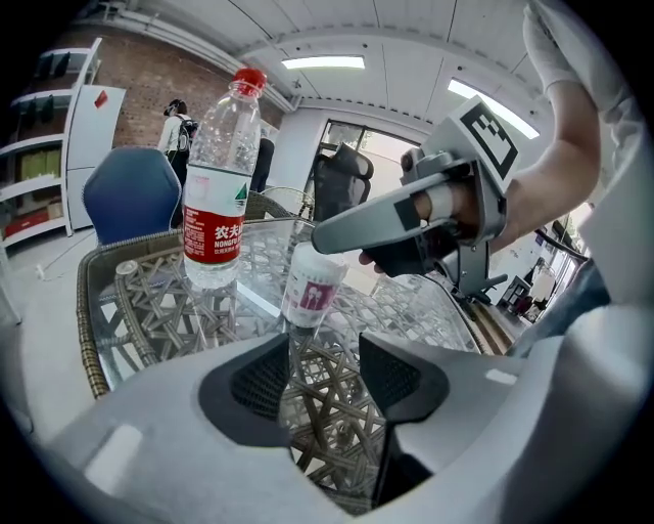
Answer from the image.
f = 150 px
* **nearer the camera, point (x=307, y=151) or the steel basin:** no steel basin in view
* **point (x=252, y=270) range from camera:** 0.23 m
* **estimated 3D distance, the cotton swab container near (x=311, y=291) to point (x=284, y=197):** 4.05 m
